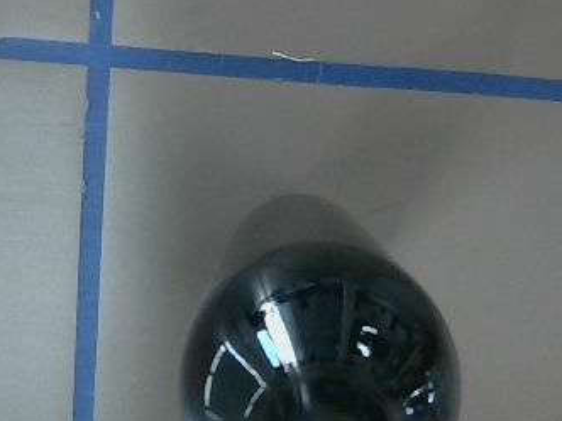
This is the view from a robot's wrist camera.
Operator: Point (171, 398) and point (391, 295): which is further from the camera?
Robot: point (171, 398)
Operator: Which one is more in the foreground, point (320, 406) or point (266, 19)?
Robot: point (320, 406)
Operator: What is the distance between the camera and point (398, 284), in centimetres? Just the number.
Robot: 21.1
